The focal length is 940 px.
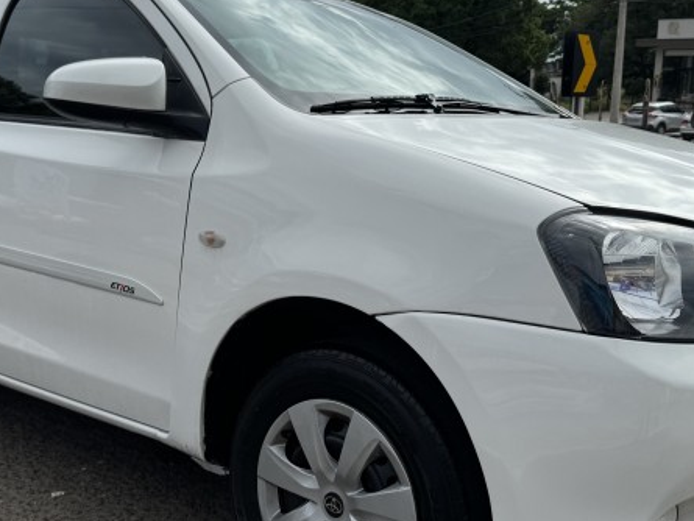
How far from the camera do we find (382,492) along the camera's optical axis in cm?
207

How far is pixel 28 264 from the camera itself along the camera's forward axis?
2827 mm

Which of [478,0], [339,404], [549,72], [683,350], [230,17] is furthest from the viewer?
[549,72]

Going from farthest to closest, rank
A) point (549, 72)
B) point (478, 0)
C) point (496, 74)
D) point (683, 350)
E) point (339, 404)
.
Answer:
point (549, 72)
point (478, 0)
point (496, 74)
point (339, 404)
point (683, 350)

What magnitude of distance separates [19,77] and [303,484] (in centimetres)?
174

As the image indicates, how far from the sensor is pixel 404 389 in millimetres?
2004

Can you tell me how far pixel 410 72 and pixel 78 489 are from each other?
1.77m

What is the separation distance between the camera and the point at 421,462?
1.97 metres

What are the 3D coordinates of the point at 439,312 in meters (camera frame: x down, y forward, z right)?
(0.11, 1.93, 0.19)

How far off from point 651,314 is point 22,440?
2585 mm

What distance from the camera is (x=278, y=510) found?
2314 mm

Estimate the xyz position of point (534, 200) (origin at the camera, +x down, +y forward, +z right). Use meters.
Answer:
(-0.12, 1.91, 0.38)

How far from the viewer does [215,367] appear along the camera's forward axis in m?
2.39

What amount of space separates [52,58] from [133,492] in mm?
1445

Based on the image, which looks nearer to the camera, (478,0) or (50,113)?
(50,113)

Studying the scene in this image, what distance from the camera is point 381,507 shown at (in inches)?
81.5

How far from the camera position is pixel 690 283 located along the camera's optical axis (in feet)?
6.08

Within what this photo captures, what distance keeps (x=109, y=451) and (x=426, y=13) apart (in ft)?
159

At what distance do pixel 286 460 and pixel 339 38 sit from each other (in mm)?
1416

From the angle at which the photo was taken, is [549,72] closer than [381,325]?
No

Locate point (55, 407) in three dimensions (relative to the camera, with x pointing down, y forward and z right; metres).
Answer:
(0.61, 3.88, -1.21)

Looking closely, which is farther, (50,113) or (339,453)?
(50,113)

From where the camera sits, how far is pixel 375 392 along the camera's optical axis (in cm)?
203
